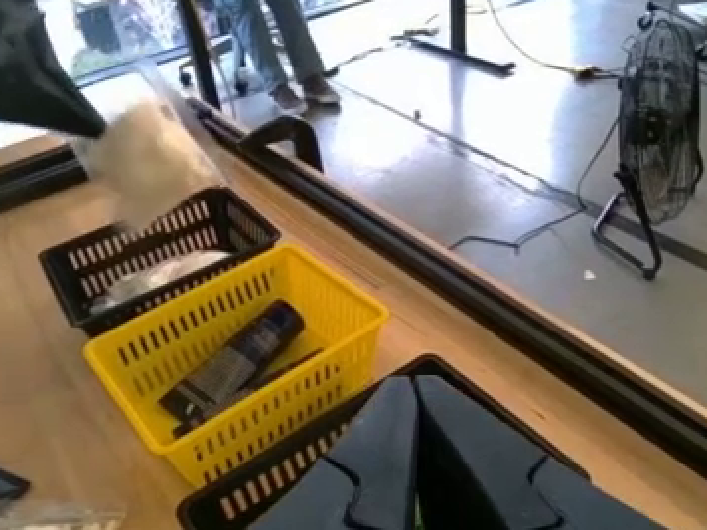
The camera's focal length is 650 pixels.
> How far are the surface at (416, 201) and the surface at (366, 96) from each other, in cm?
~103.0 cm
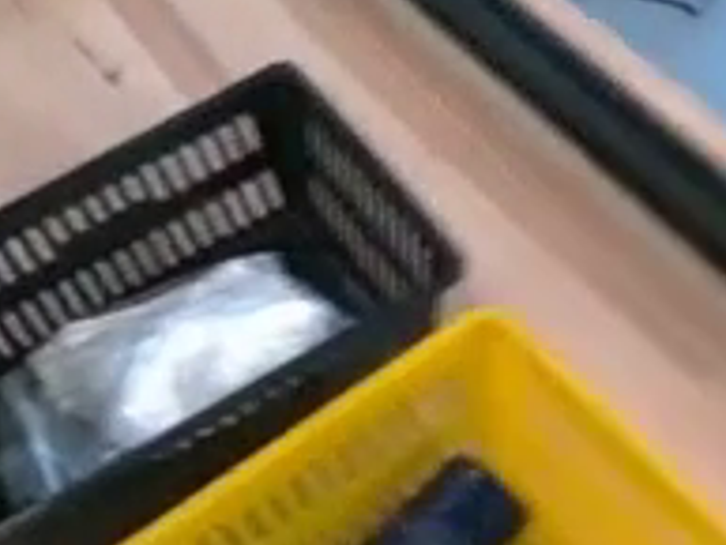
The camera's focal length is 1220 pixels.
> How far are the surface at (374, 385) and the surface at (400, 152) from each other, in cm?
~15.3 cm
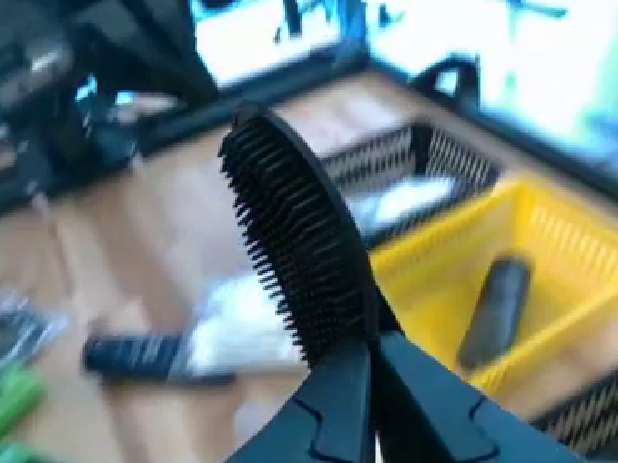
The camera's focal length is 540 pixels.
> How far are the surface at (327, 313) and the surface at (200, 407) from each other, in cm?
~26.5 cm
